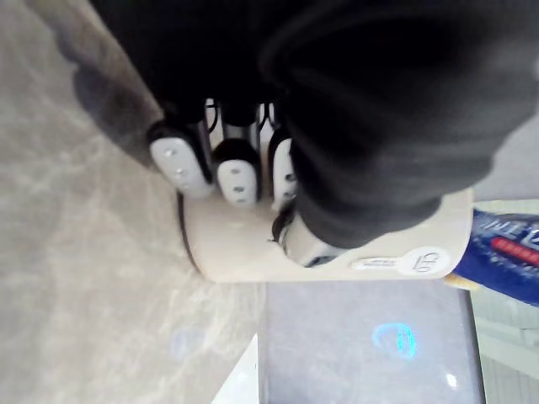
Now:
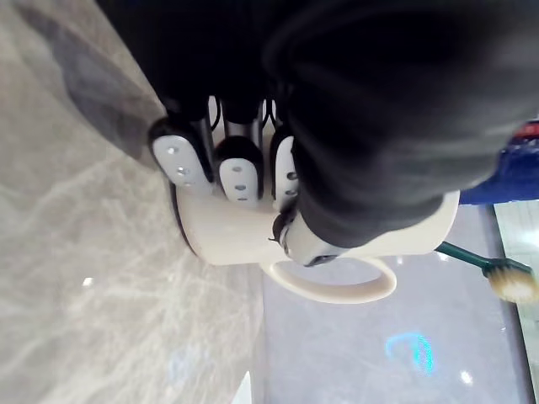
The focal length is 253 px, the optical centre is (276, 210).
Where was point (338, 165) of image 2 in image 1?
on the gripper
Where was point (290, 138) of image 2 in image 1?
on the gripper
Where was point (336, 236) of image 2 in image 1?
on the gripper
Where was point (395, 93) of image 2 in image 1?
on the gripper
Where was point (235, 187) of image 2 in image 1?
moved
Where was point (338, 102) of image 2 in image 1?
on the gripper
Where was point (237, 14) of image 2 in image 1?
on the gripper
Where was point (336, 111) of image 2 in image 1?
on the gripper
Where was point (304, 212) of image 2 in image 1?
on the gripper
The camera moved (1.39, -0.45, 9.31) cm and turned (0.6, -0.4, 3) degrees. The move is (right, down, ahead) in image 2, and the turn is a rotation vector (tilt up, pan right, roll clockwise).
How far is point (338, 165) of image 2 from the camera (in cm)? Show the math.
In image 1: it moves with the camera, so can't triangulate
Depth by eye: about 6.3 cm
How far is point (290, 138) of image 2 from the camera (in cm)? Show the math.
In image 1: it moves with the camera, so can't triangulate
Depth by eye: about 7.9 cm
